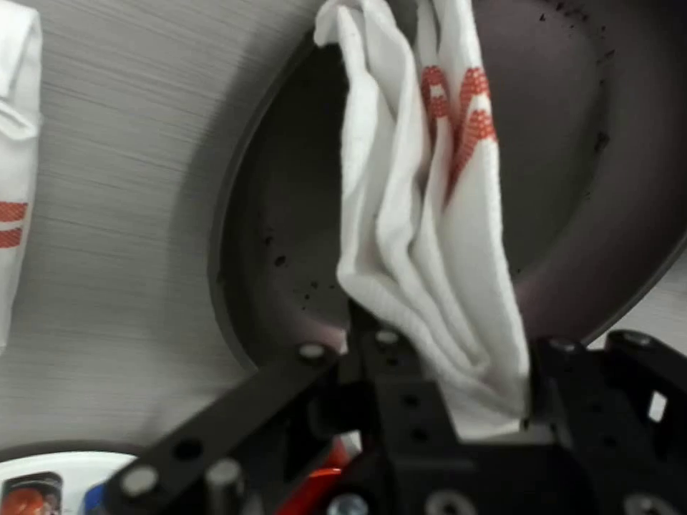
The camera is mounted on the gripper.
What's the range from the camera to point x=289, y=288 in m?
0.32 m.
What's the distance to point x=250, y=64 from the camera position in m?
0.25 m.
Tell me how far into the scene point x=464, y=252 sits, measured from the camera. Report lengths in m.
0.13 m.
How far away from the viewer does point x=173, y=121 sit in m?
0.25 m.
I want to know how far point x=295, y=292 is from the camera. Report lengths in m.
0.32 m.
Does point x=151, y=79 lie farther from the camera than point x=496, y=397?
Yes.
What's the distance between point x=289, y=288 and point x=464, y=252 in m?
0.20 m.
